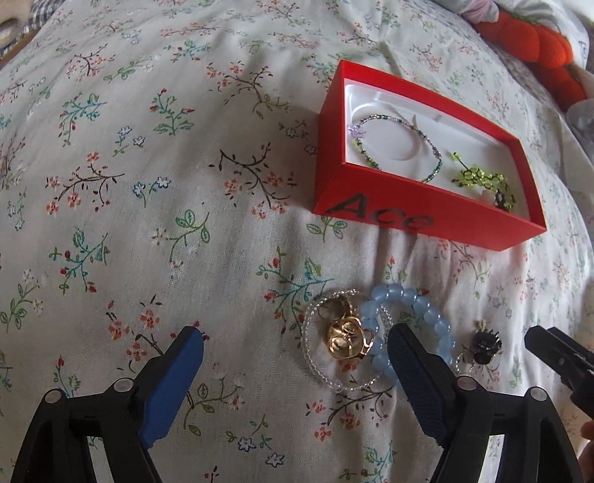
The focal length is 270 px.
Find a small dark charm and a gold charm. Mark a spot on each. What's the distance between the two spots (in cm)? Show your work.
Small dark charm: pixel (483, 346), depth ~ 15.7 cm
Gold charm: pixel (347, 340), depth ~ 15.1 cm
Gap across the image ~ 10.8 cm
Depth gap = 15.7 - 15.1 = 0.6 cm
Straight-line distance = sqrt(gap across the image**2 + depth gap**2) = sqrt(10.8**2 + 0.6**2) = 10.8 cm
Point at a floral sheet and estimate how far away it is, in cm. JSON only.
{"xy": [156, 208], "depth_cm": 14.1}
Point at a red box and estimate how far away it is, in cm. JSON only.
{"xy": [420, 216], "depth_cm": 15.8}
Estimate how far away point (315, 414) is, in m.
0.132
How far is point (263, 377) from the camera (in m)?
0.133
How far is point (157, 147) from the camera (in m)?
0.151
